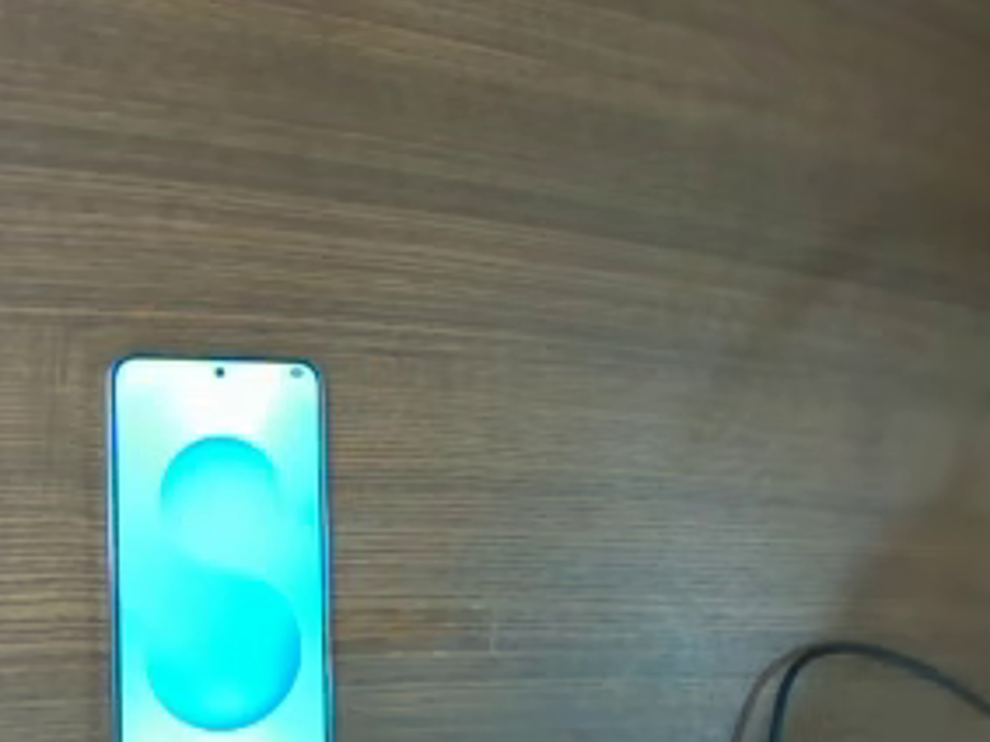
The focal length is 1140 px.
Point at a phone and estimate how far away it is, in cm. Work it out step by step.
Pixel: (218, 568)
Edge pixels: (113, 588), (327, 582)
Size in the image = sqrt((327 - 113)**2 + (588 - 582)**2) = 214 px
Physical size ~ 6.9 cm
Depth = focal length * physical size / size in the image = 1140 * 6.9 / 214 = 36.8 cm
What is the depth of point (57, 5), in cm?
35.9
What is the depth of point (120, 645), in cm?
35.6
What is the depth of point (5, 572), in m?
0.346
